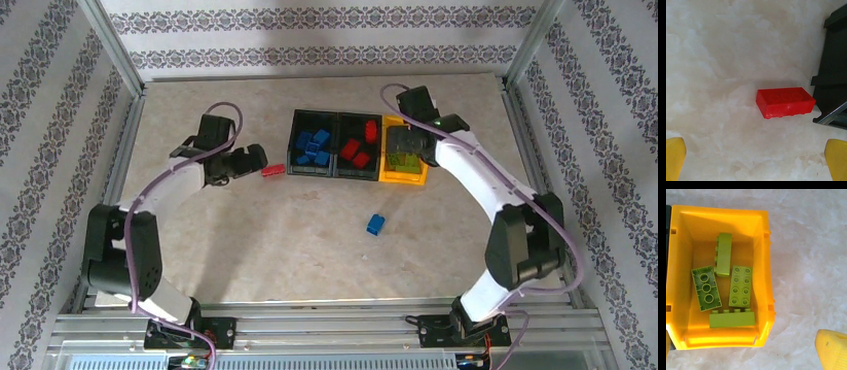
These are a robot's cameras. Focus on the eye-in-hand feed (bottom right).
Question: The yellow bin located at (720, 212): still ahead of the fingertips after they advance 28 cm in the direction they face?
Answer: No

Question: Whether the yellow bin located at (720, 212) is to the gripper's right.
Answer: No

